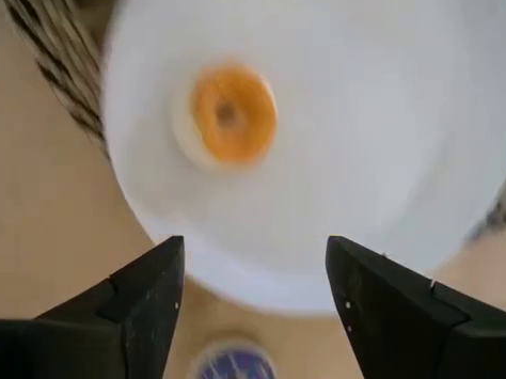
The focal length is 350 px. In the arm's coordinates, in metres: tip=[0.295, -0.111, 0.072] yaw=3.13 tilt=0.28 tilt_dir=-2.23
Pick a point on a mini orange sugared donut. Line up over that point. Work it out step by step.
Mini orange sugared donut: at (227, 138)
Going straight down, the gripper lands at: (212, 213)
Gap right in the image ≈ 0.004 m
Gap up in the image ≈ 0.036 m
Image right, in the arm's axes = (cos(yaw), sin(yaw)) = (cos(3.13), sin(3.13)) = (-1.000, 0.012)
Image up, in the arm's axes = (-sin(yaw), cos(yaw)) = (-0.012, -1.000)
Move = gap right · image right + gap up · image up = 0.004 · (-1.000, 0.012) + 0.036 · (-0.012, -1.000) = (-0.004, -0.036) m
Target = tip + move = (0.295, -0.111) + (-0.004, -0.036) = (0.291, -0.147) m
Length of the move = √((-0.004)² + (-0.036)²) = 0.036 m
Already lined up (within 0.02 m)? 0.036 ≥ 0.02, so no
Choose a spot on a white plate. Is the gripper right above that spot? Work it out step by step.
White plate: at (394, 69)
Going straight down, the gripper lands at: (212, 213)
Gap right in the image ≈ 0.096 m
Gap up in the image ≈ 0.072 m
Image right, in the arm's axes = (cos(yaw), sin(yaw)) = (cos(3.13), sin(3.13)) = (-1.000, 0.012)
Image up, in the arm's axes = (-sin(yaw), cos(yaw)) = (-0.012, -1.000)
Move = gap right · image right + gap up · image up = 0.096 · (-1.000, 0.012) + 0.072 · (-0.012, -1.000) = (-0.097, -0.071) m
Target = tip + move = (0.295, -0.111) + (-0.097, -0.071) = (0.198, -0.182) m
Length of the move = √((-0.097)² + (-0.071)²) = 0.120 m
Lined up (within 0.02 m)? 0.120 ≥ 0.02, so no
